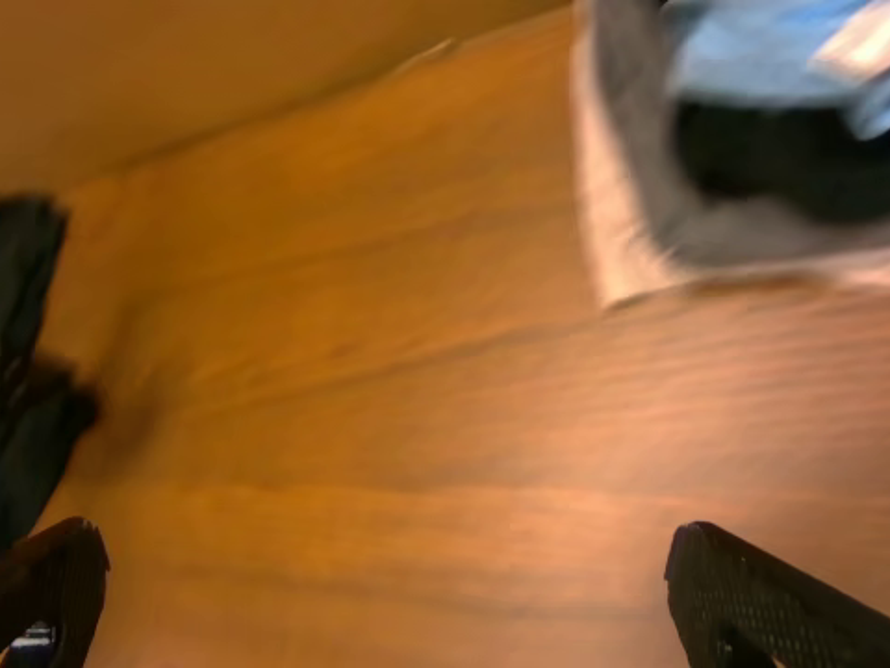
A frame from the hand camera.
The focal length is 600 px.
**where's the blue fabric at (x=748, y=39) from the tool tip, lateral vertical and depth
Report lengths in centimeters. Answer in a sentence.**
The arm brings its fingertips to the blue fabric by translating the gripper 16.8 cm to the right, 8.0 cm up and 24.1 cm forward.

